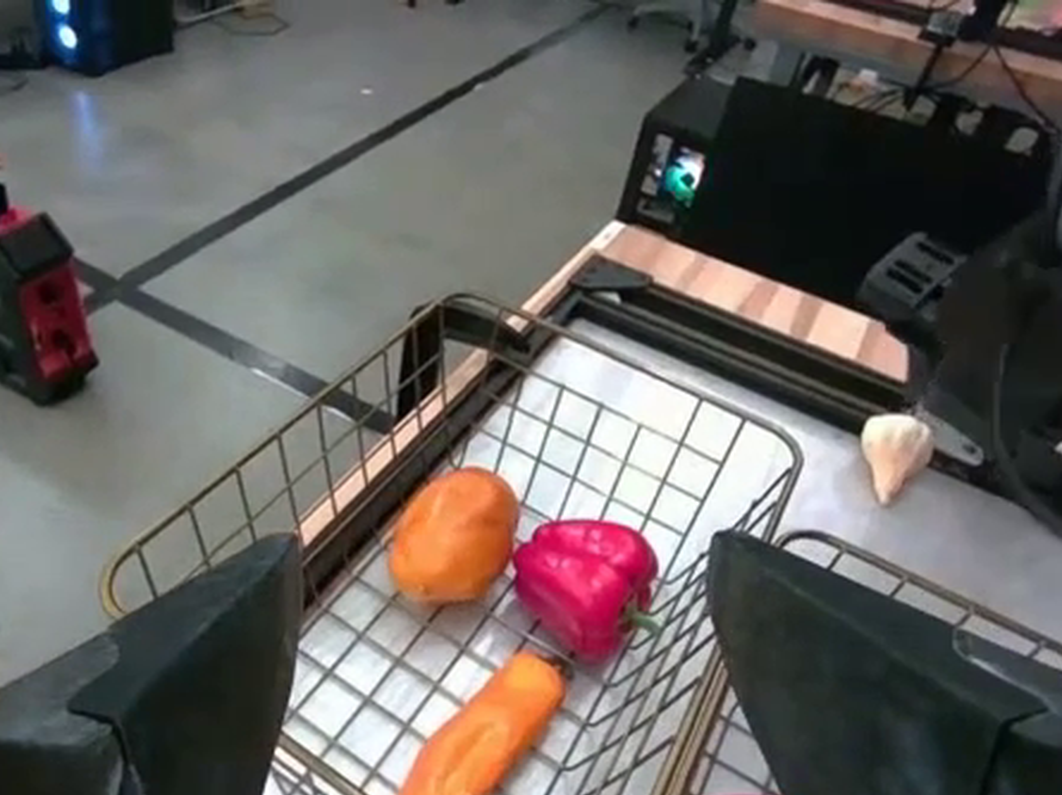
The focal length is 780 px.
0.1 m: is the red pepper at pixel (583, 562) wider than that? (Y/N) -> N
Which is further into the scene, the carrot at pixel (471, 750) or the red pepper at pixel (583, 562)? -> Of the carrot at pixel (471, 750) and the red pepper at pixel (583, 562), the more remote from the camera is the red pepper.
